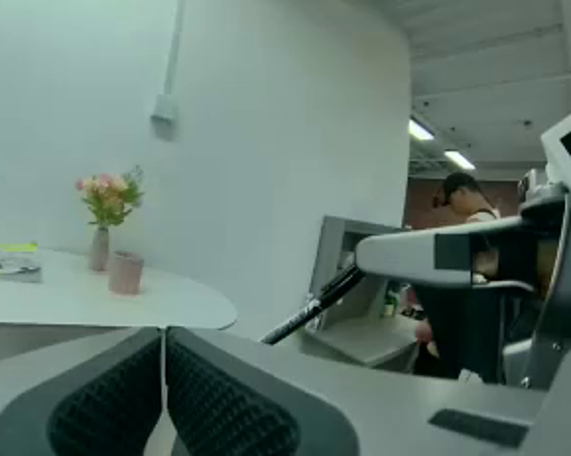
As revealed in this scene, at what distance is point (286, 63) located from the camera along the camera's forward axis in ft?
4.720

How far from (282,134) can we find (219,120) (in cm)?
37.2

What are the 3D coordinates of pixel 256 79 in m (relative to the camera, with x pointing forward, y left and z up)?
(1.320, 0.099, 0.695)

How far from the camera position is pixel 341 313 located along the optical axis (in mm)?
1905

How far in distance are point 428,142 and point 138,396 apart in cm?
533.5

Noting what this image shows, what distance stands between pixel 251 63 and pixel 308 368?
1448mm

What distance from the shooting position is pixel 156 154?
40.88 inches

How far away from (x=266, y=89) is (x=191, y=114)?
1.436 ft

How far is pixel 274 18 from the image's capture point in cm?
135.6

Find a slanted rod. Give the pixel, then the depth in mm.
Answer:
[302, 319], 207 mm

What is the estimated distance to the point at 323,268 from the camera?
1746mm

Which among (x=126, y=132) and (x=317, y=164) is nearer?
(x=126, y=132)

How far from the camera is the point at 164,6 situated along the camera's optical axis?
95.0 cm

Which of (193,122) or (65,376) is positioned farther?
(193,122)

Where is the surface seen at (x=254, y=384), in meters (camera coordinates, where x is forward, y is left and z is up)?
(0.078, 0.006, -0.042)

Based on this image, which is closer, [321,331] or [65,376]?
[65,376]

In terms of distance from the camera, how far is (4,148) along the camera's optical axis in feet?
2.130

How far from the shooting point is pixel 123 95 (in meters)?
0.904
